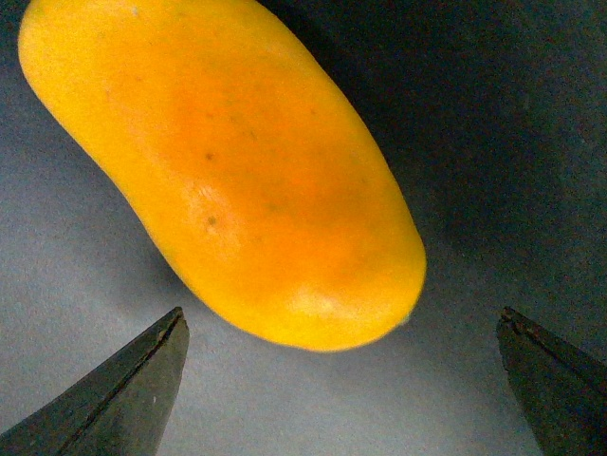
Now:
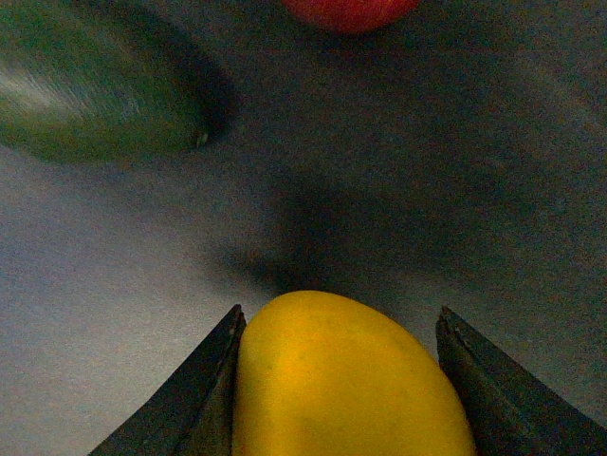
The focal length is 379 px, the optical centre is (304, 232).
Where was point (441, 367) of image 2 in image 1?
on the gripper
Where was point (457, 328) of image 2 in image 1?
on the gripper
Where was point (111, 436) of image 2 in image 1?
on the gripper
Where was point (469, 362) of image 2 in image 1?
on the gripper
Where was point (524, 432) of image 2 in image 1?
on the gripper
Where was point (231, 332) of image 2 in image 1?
on the gripper
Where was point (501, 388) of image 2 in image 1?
on the gripper
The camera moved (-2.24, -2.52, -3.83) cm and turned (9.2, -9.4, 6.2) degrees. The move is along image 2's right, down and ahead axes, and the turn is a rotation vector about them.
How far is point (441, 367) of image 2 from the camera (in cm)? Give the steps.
Same point in image 1: it moves with the camera, so can't triangulate
Depth ≈ 9.5 cm
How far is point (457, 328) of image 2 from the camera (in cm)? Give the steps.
Same point in image 1: it moves with the camera, so can't triangulate
Depth ≈ 8.7 cm
